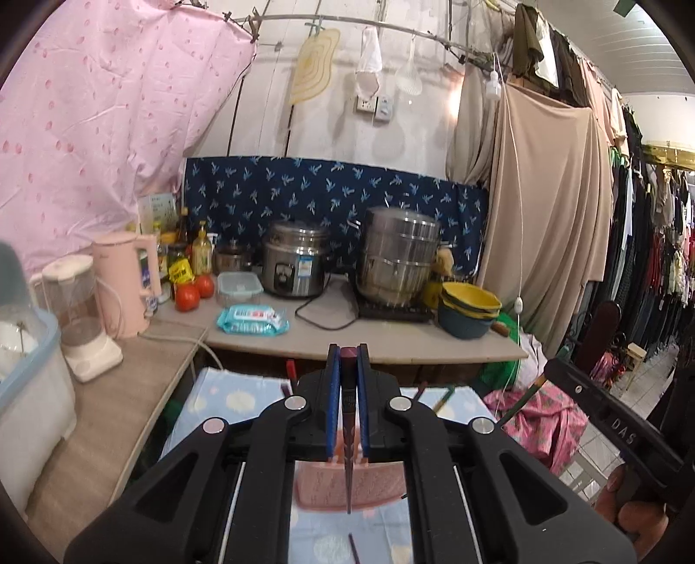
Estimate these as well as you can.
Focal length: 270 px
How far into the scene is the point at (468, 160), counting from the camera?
From where the picture was taken, the point at (468, 160) is about 44 in away.
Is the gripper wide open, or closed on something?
Closed on a thin dark stick
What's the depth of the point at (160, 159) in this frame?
The point at (160, 159) sits 30 in from the camera.
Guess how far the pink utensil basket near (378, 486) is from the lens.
The camera depth at the pink utensil basket near (378, 486) is 11 in.
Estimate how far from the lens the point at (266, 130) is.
Judging by eye, the point at (266, 130) is 42 in from the camera.
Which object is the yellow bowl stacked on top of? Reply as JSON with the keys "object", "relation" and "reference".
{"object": "yellow bowl", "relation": "on", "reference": "blue bowl"}
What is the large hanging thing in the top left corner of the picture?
It is a pink patterned curtain or sheet of cloth.
